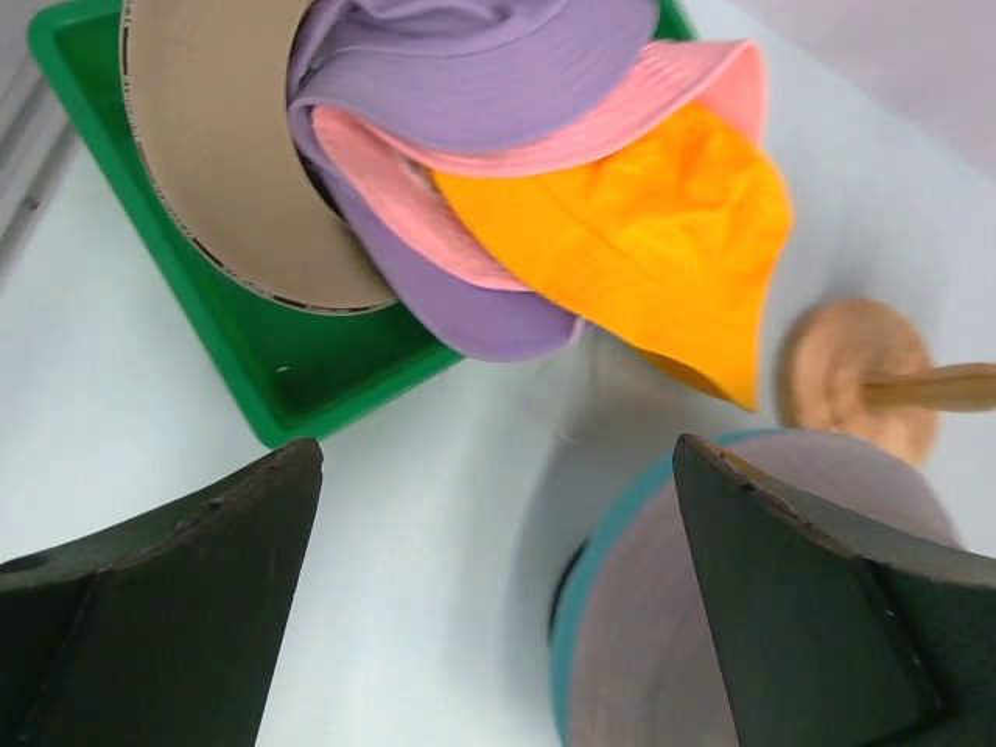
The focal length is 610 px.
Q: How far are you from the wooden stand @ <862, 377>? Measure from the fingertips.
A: 0.429m
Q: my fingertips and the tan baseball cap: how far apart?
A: 0.192m
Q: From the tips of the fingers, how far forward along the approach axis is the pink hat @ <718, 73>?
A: 0.273m
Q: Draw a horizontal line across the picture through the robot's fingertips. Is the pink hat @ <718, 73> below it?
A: Nope
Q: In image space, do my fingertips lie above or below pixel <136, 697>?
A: Above
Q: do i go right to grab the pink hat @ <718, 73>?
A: Yep
